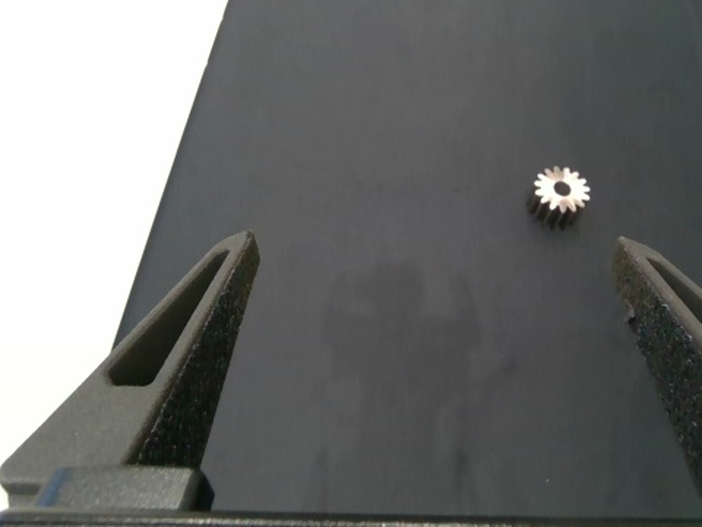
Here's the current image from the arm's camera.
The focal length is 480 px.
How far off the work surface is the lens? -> 381 mm
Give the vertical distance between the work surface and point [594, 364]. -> 0 mm
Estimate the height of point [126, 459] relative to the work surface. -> 309 mm
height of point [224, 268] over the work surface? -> 287 mm
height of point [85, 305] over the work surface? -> 0 mm
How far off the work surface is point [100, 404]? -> 306 mm
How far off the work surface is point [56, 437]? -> 308 mm
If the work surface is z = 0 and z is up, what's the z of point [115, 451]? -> 309 mm
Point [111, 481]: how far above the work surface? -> 311 mm
